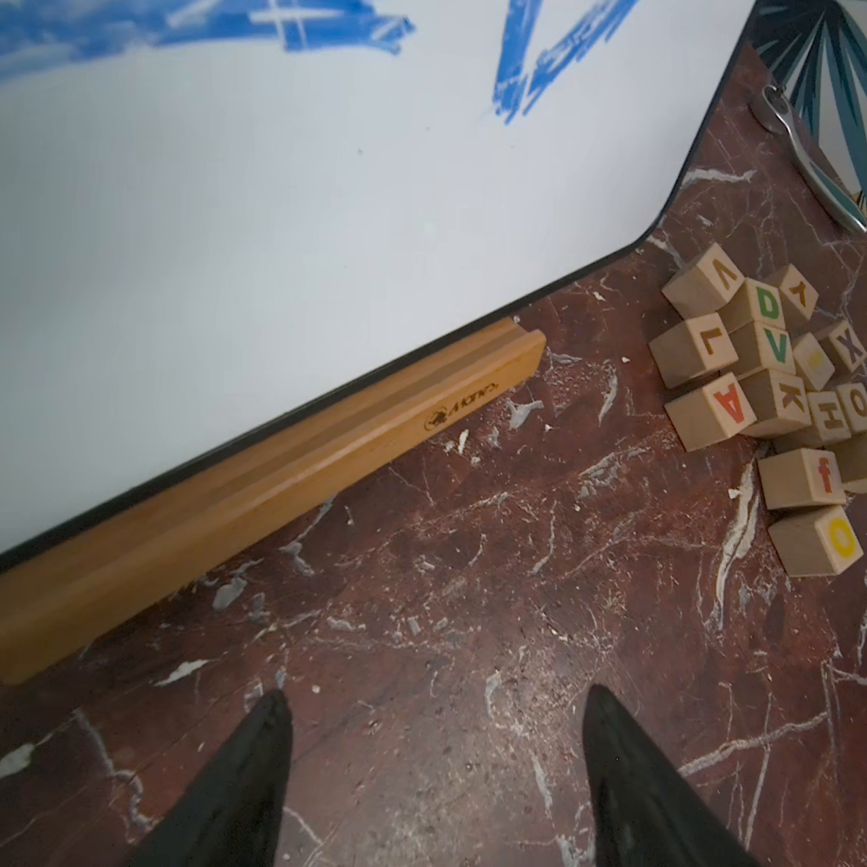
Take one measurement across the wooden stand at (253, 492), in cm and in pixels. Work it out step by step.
Actual size ~ 2.5 cm
Edge pixels: (233, 455), (274, 530)
Size in pixels = sqrt((274 - 233)**2 + (530 - 455)**2) = 85 px
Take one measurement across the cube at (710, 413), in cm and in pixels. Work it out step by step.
Actual size ~ 3.0 cm
Edge pixels: (698, 389), (723, 439)
Size in pixels = sqrt((723 - 698)**2 + (439 - 389)**2) = 56 px
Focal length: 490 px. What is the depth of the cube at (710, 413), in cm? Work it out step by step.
Distance = focal length * actual size / size in pixels = 490 * 3.0 / 56 = 26.2 cm
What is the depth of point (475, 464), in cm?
23.8
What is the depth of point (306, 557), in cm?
19.8
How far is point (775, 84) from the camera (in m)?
0.476
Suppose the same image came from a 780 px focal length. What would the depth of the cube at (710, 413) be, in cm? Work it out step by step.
Distance = focal length * actual size / size in pixels = 780 * 3.0 / 56 = 41.8 cm
